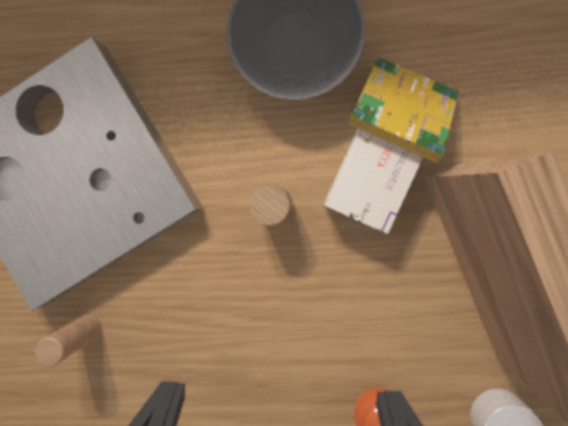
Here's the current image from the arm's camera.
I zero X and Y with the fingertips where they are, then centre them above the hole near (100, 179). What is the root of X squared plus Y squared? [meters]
0.19 metres

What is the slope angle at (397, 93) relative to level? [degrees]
36°

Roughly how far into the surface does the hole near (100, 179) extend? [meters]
0.01 metres

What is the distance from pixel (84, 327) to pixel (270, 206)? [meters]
0.20 metres

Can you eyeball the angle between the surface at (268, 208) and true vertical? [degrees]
90°

